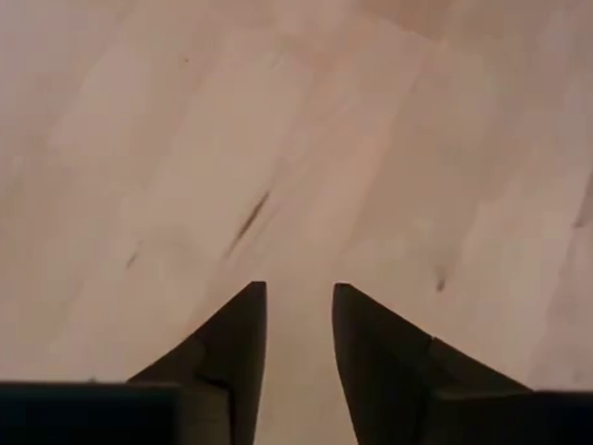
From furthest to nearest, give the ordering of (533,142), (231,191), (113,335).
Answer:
(533,142), (231,191), (113,335)

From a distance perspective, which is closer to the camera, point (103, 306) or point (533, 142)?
point (103, 306)

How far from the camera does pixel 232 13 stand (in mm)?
205

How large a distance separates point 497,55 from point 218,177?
157 mm

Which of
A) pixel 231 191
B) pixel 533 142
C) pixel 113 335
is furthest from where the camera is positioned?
pixel 533 142

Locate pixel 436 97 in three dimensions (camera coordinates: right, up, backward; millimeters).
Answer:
(68, 61, -213)

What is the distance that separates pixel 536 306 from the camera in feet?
0.65

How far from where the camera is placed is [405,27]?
0.22 m

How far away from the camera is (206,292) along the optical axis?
0.570 feet

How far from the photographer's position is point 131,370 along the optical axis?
162 millimetres

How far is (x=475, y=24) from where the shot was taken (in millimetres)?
227

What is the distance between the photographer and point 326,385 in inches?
6.83

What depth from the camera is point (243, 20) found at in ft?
0.67

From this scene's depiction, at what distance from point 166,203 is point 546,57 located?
20.7 centimetres

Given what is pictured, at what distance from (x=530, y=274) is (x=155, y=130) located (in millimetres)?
183

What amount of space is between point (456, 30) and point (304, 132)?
10.0 centimetres

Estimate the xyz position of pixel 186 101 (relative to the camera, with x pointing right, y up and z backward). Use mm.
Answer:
(-51, 56, -191)

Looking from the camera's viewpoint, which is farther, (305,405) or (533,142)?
(533,142)

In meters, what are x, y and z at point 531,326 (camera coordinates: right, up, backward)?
(0.103, -0.046, -0.195)

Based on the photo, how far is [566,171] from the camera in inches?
8.48

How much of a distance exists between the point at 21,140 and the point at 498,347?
8.98 inches

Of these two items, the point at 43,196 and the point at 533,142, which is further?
the point at 533,142

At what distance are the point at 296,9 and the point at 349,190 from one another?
0.316ft
